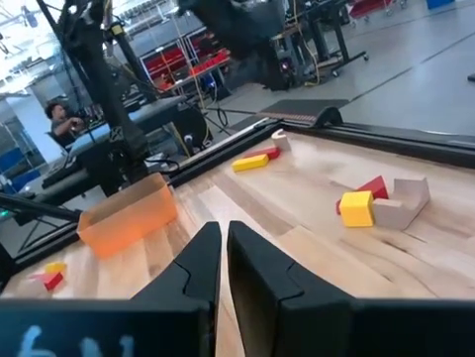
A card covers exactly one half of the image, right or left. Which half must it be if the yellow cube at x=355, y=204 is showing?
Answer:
left
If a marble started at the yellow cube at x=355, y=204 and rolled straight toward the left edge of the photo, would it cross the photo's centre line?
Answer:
yes
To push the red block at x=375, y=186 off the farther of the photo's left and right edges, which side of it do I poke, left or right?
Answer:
right
